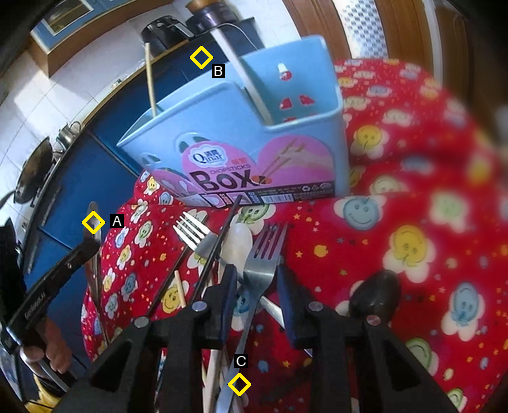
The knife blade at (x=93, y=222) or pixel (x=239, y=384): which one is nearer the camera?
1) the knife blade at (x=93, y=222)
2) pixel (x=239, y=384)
2)
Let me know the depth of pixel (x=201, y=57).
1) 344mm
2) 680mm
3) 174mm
2)
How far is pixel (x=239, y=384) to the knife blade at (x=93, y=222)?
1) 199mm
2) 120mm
1)
